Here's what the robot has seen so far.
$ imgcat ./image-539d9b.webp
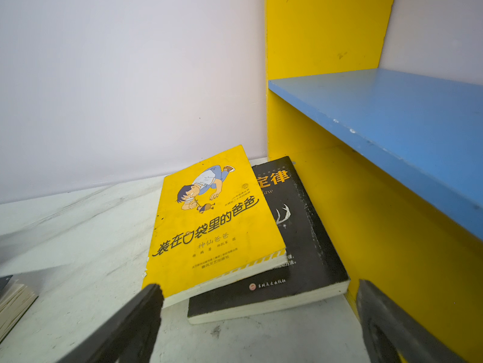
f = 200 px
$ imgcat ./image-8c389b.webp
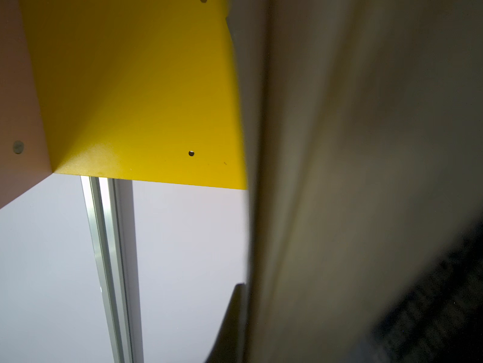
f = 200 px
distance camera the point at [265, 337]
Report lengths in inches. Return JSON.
{"answer_in": 2.9}

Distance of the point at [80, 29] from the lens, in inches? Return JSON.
{"answer_in": 6.6}

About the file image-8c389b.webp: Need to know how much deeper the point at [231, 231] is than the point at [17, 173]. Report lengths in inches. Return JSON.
{"answer_in": 7.7}

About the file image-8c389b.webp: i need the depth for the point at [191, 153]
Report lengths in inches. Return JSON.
{"answer_in": 8.9}

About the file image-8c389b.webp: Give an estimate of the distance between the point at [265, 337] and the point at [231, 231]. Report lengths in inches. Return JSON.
{"answer_in": 11.8}

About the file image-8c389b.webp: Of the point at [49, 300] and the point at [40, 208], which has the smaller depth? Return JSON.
{"answer": "point at [40, 208]"}

